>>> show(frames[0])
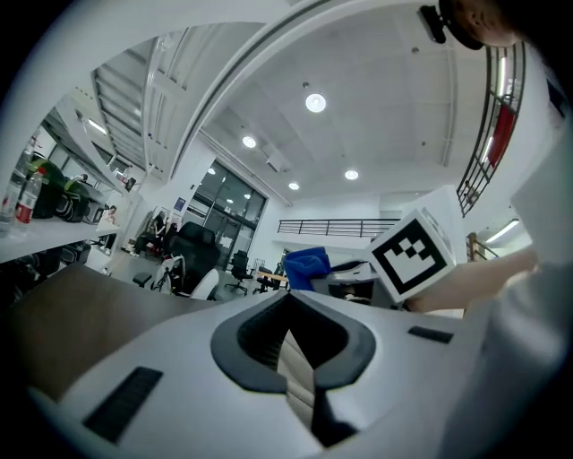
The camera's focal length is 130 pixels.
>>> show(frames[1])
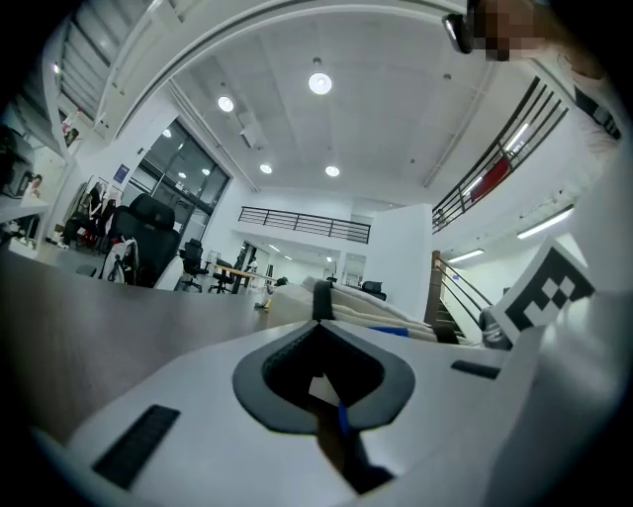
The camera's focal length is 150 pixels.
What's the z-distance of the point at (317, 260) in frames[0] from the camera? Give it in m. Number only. 0.22
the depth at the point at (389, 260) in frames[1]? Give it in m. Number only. 2.43
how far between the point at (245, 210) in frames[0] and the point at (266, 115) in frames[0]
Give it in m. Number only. 4.28
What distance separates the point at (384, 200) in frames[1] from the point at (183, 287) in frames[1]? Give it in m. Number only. 7.44
